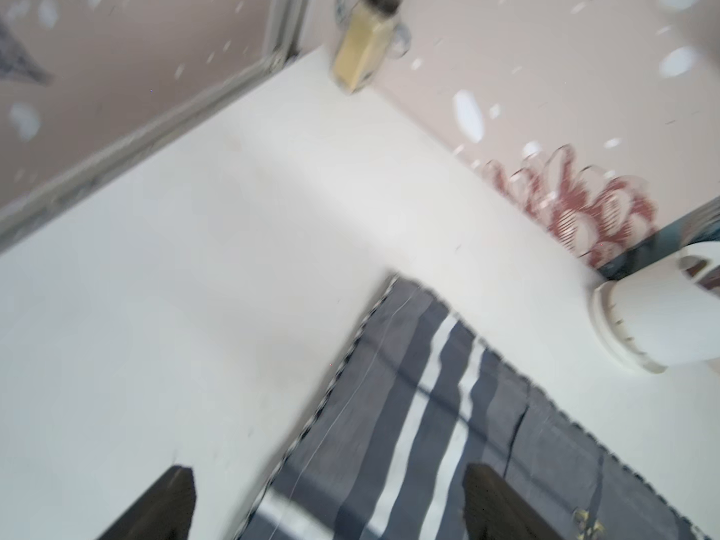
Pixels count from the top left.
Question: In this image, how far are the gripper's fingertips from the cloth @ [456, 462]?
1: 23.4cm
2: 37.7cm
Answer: 1: 23.4cm

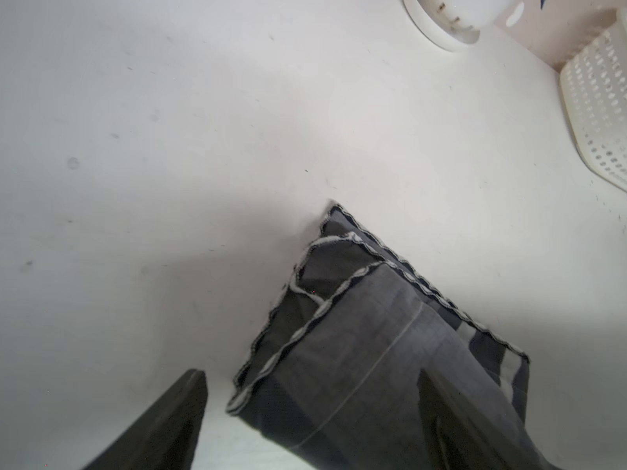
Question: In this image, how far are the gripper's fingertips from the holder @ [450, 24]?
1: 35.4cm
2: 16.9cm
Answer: 1: 35.4cm

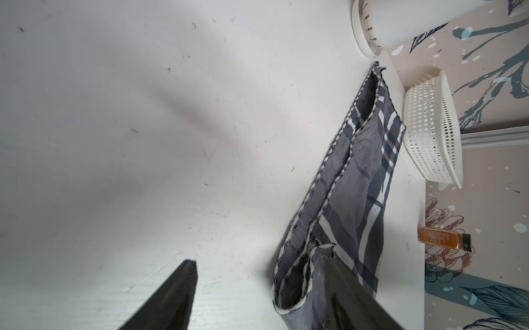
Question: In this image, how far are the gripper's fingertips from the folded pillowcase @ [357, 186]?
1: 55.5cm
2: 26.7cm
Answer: 2: 26.7cm

